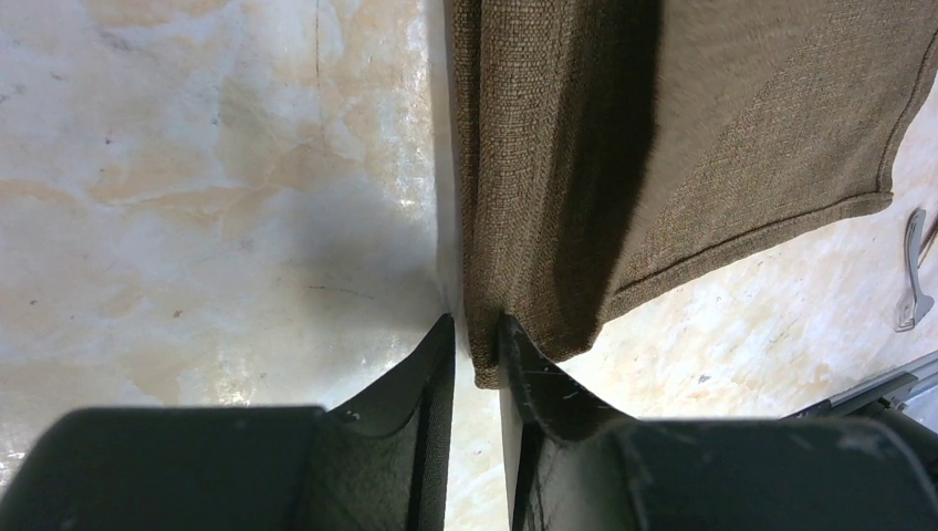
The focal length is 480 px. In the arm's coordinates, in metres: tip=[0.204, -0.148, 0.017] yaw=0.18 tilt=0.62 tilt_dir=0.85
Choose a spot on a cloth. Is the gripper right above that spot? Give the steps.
Cloth: pixel (681, 127)
Spot straight below the gripper: (477, 327)
Offset right in the picture ≈ 0.075 m
Offset up in the picture ≈ 0.054 m
Picture right, in the arm's axes = (cos(yaw), sin(yaw)) = (cos(0.18), sin(0.18)) = (0.984, 0.179)
Picture up, in the arm's axes = (-sin(yaw), cos(yaw)) = (-0.179, 0.984)
Move = offset right · picture right + offset up · picture up = 0.075 · (0.984, 0.179) + 0.054 · (-0.179, 0.984) = (0.064, 0.067) m
Target = tip + move = (0.204, -0.148) + (0.064, 0.067) = (0.268, -0.081) m
Distance to move = √(0.064² + 0.067²) = 0.093 m
Lined up (within 0.02 m)? 0.093 ≥ 0.02, so no
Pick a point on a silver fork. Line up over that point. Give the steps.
Silver fork: pixel (913, 320)
Spot straight below the gripper: (477, 327)
Offset right in the picture ≈ 0.411 m
Offset up in the picture ≈ -0.137 m
Picture right, in the arm's axes = (cos(yaw), sin(yaw)) = (cos(0.18), sin(0.18)) = (0.984, 0.179)
Picture up, in the arm's axes = (-sin(yaw), cos(yaw)) = (-0.179, 0.984)
Move = offset right · picture right + offset up · picture up = 0.411 · (0.984, 0.179) + (-0.137) · (-0.179, 0.984) = (0.429, -0.061) m
Target = tip + move = (0.204, -0.148) + (0.429, -0.061) = (0.633, -0.209) m
Distance to move = √(0.429² + (-0.061)²) = 0.433 m
Lined up before moving (within 0.02 m)? 0.433 ≥ 0.02, so no
